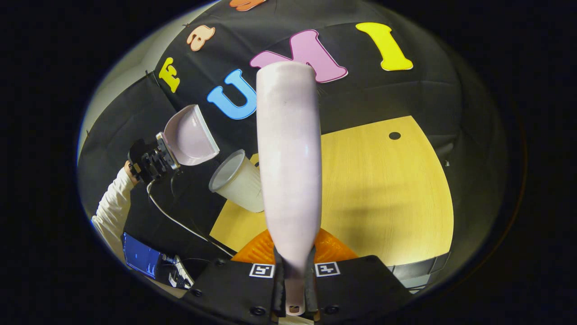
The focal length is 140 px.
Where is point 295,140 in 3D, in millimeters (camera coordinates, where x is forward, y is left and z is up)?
(76, -4, 21)

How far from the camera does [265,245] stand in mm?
94

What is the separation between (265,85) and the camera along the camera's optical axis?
0.071 metres

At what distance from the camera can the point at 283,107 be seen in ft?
0.235

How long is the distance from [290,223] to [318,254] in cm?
3.8

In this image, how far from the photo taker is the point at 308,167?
0.262 feet

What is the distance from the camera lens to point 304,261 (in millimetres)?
88

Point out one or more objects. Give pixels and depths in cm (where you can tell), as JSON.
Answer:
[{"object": "lit screen", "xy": [139, 255]}, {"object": "cable", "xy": [180, 224]}, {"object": "pale pink broom", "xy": [290, 158], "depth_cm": 7.7}, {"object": "white sleeve", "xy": [110, 203]}, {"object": "dustpan", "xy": [189, 135]}, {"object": "yellow wooden table", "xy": [383, 194]}]

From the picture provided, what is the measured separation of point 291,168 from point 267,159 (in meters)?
0.016

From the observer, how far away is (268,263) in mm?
73

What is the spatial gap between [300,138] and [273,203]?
0.048m

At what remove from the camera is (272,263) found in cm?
7.3

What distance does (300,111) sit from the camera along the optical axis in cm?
7.3

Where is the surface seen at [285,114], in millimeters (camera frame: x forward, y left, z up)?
(72, 2, 39)

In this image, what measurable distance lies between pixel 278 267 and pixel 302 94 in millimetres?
127
